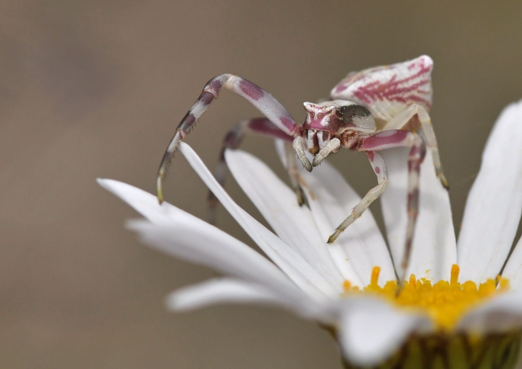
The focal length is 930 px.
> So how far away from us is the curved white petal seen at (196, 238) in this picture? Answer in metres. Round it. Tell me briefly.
It's 0.05 m away.
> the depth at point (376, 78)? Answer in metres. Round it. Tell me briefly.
Estimated at 0.07 m.
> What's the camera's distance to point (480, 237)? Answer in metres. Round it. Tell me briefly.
I'd say 0.07 m.
